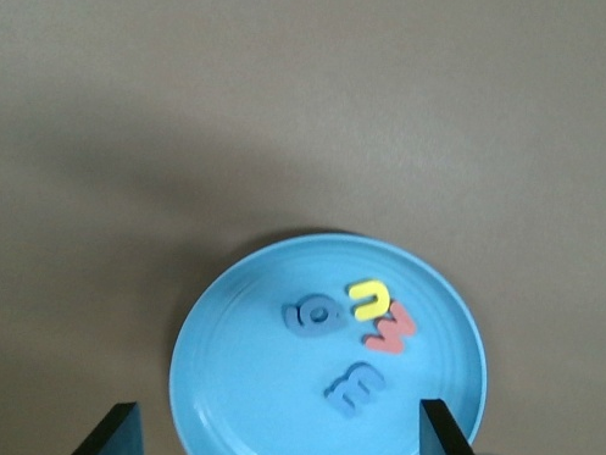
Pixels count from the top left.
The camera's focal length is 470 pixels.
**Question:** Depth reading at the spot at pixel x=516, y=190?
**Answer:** 298 millimetres

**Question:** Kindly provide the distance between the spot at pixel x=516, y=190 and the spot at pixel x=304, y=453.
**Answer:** 222 millimetres

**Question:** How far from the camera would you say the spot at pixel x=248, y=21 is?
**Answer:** 283 millimetres

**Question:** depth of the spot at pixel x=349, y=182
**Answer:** 296 millimetres

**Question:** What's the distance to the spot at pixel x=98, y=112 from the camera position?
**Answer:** 289 millimetres

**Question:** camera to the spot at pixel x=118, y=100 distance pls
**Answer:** 288 millimetres

